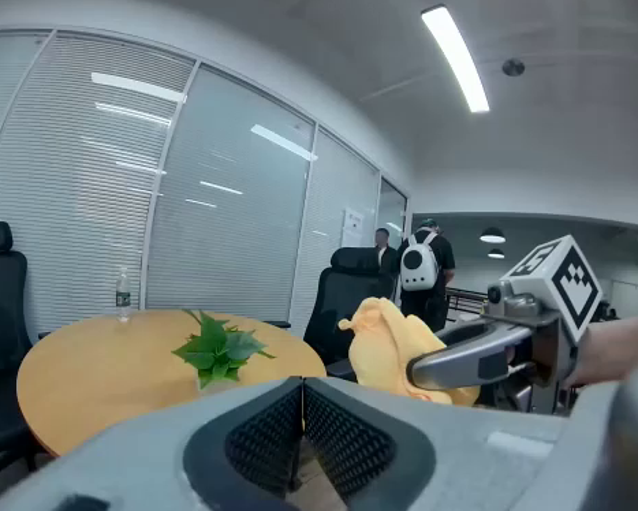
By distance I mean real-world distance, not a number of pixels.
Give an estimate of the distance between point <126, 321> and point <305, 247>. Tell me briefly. Around 4.5 ft.
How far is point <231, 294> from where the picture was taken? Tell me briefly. Estimated at 4.3 ft.
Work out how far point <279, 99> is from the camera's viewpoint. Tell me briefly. It's 4.8 ft away.
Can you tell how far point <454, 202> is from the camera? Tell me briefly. Roughly 9.3 ft from the viewpoint.
